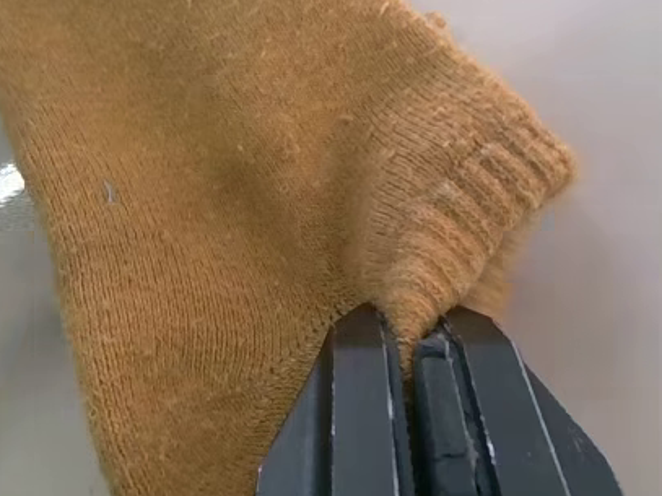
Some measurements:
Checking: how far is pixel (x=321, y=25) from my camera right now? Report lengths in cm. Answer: 11.5
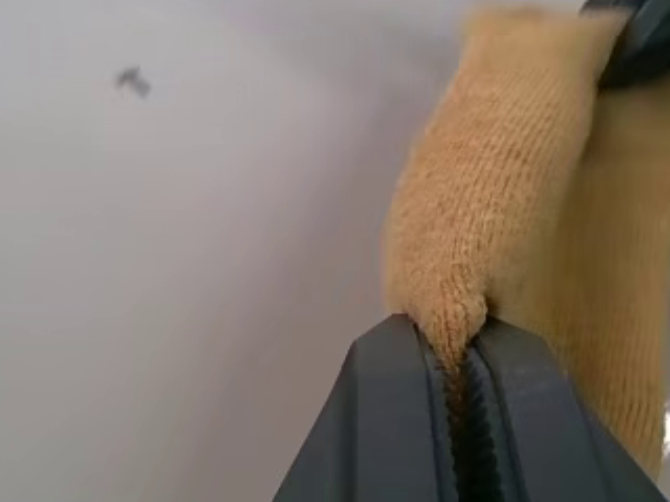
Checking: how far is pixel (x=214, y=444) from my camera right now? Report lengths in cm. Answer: 12.7
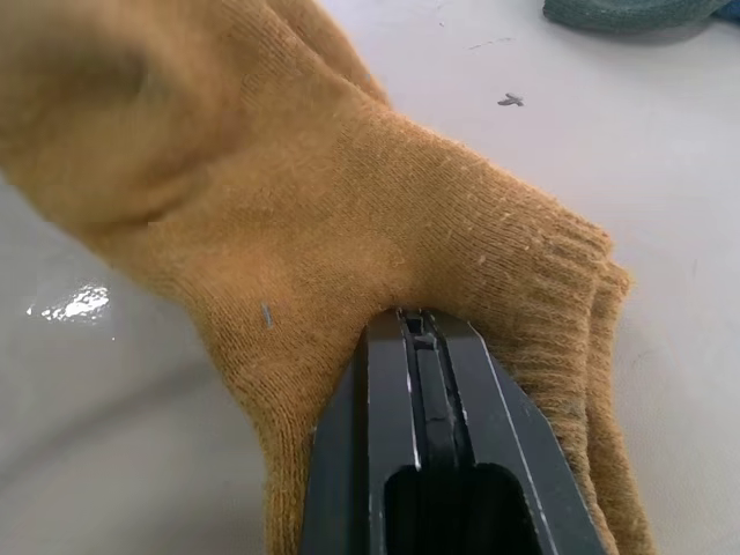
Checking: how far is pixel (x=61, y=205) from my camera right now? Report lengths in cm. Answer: 10.7
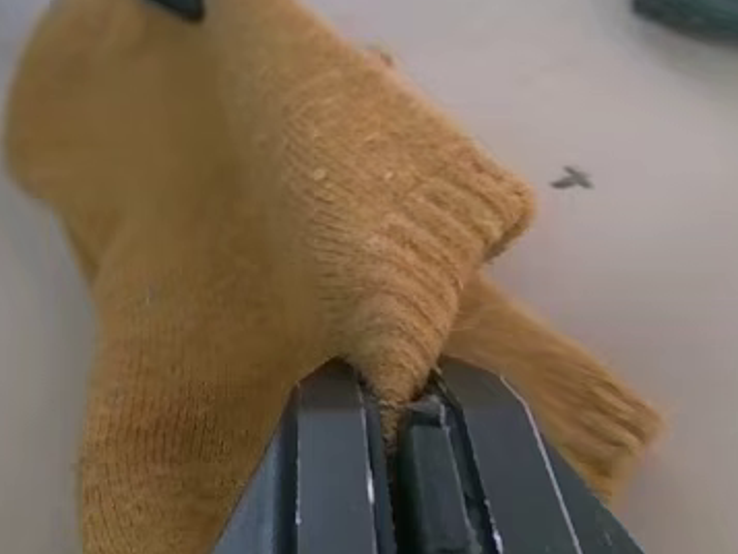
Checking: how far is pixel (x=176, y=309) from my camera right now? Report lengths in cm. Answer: 12.2
